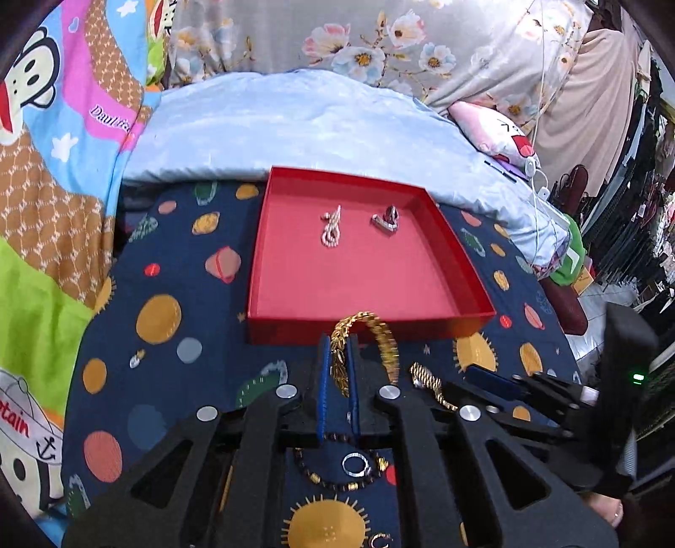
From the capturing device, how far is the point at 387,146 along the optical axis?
0.527m

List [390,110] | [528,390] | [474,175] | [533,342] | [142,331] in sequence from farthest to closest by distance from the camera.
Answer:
[390,110]
[474,175]
[533,342]
[142,331]
[528,390]

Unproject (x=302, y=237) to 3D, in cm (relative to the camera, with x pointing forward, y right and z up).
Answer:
(32.0, -4.4, 4.6)

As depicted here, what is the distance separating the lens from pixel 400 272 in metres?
0.316

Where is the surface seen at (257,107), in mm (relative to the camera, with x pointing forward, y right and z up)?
(546, -205, 430)

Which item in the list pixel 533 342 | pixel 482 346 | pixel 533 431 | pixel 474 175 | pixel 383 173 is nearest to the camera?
pixel 533 431

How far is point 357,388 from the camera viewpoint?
85 millimetres

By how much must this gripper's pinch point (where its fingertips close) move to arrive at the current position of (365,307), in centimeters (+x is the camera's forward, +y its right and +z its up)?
(14.1, 3.0, -0.1)

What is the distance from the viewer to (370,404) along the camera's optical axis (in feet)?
0.253

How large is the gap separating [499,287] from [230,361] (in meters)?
0.378

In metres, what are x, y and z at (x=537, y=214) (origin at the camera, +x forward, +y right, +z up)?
(0.566, 0.571, 0.171)

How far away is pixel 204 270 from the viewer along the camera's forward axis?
256 mm

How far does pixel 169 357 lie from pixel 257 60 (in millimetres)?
1116

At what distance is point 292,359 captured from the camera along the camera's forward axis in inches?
8.54

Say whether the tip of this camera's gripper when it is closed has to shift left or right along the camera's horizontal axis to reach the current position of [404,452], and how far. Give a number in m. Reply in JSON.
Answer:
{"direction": "right", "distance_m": 0.018}

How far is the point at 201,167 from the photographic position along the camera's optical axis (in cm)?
32.7

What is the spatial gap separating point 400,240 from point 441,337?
0.154 metres

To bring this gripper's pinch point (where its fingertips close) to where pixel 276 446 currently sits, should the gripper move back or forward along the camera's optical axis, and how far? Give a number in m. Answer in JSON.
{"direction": "back", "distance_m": 0.074}

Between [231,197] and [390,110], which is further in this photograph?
[390,110]

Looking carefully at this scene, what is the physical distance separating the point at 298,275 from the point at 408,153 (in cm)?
43.0

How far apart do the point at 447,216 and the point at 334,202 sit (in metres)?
0.210

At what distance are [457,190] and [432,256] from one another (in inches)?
8.35

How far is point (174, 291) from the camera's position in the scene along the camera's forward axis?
0.757 feet

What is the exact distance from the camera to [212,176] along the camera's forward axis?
340 mm

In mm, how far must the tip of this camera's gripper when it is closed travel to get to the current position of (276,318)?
71

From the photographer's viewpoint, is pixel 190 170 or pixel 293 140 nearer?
pixel 190 170
